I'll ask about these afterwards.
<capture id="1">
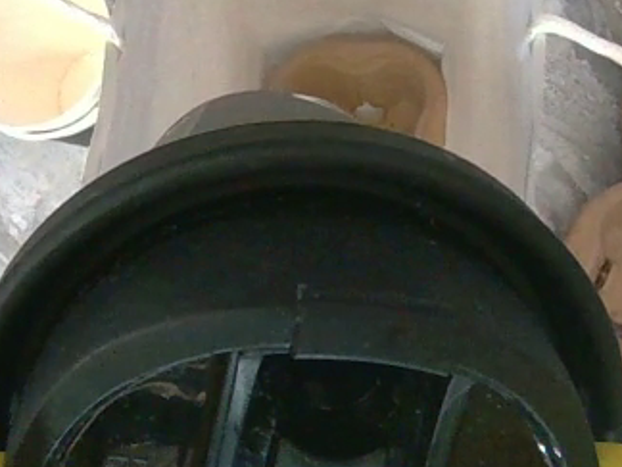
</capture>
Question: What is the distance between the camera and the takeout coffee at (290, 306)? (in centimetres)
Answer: ~7.2cm

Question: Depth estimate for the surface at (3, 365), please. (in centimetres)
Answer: ~9.1cm

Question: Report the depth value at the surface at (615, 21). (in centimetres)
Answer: ~45.3cm

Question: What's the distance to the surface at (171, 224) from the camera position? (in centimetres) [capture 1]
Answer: ~8.7cm

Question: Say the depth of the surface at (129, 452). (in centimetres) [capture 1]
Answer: ~8.1cm

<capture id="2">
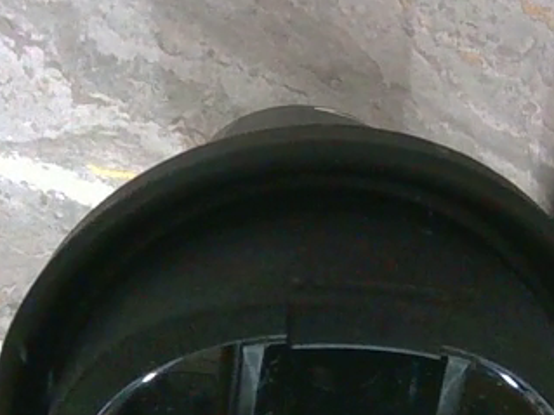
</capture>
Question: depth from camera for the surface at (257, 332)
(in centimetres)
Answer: ~7.0cm

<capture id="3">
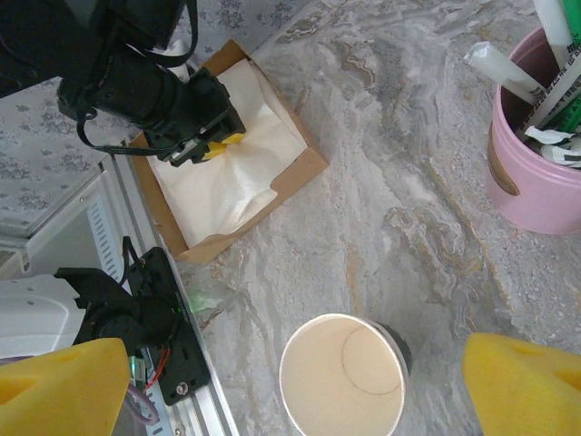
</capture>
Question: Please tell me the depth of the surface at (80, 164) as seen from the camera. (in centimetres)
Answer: ~59.3cm

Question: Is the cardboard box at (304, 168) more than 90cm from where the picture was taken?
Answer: No

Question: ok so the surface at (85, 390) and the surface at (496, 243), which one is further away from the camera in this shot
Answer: The surface at (496, 243)

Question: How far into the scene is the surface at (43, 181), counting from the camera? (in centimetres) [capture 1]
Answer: ~48.4cm

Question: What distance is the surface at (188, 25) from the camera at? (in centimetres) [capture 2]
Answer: ~18.2cm

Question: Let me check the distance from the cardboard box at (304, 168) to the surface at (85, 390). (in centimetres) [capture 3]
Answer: ~33.2cm

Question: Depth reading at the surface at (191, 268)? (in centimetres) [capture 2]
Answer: ~7.9cm

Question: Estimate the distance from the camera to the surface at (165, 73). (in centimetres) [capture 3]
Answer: ~30.9cm

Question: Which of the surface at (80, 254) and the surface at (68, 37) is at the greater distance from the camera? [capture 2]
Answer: The surface at (68, 37)

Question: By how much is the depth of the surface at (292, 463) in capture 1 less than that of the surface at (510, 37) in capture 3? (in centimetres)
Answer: 27.4cm

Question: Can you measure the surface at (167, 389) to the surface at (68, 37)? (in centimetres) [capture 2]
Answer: ~13.3cm

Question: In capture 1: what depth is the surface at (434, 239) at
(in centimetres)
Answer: ~8.8cm

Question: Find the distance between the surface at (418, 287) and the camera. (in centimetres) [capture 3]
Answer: ~34.5cm

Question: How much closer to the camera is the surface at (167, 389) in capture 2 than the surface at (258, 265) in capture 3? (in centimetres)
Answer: 35.2cm

